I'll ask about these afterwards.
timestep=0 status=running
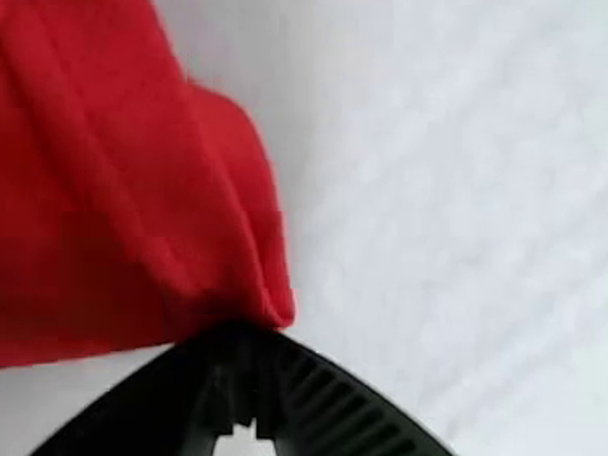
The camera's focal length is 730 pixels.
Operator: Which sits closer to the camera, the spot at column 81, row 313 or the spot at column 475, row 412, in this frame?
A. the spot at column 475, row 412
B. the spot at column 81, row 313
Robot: B
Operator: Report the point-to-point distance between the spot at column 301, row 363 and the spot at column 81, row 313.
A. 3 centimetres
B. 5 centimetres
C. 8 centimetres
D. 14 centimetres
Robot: B
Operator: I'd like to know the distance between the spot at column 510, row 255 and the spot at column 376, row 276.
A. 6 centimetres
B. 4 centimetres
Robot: B
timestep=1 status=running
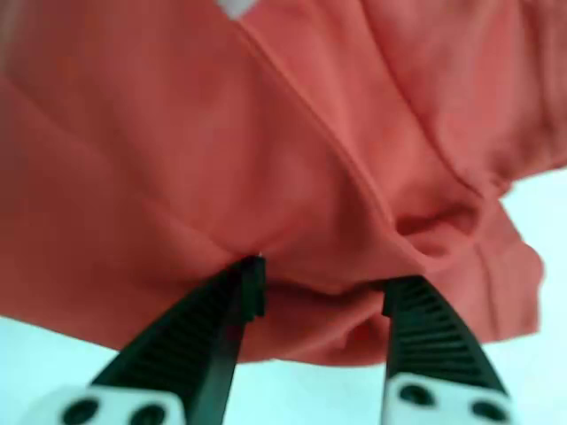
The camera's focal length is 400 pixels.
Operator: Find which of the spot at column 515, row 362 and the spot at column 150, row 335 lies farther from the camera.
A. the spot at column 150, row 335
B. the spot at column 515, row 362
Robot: B
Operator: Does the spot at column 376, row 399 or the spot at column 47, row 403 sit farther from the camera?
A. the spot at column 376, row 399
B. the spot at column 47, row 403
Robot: A
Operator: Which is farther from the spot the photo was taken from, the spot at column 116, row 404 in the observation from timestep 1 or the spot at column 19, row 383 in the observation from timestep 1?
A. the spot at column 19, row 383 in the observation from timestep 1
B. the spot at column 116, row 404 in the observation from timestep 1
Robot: A
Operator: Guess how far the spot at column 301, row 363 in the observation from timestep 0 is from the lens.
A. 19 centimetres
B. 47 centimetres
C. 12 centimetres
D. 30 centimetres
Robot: C
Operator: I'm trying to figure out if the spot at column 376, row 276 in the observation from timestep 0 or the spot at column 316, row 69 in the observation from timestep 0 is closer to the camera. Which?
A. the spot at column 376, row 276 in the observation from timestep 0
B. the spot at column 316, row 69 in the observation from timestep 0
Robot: B
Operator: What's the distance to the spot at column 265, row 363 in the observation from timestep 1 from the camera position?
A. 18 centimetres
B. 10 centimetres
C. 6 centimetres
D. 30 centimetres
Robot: A
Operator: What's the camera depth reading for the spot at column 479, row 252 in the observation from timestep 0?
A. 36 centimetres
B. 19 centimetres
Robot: B
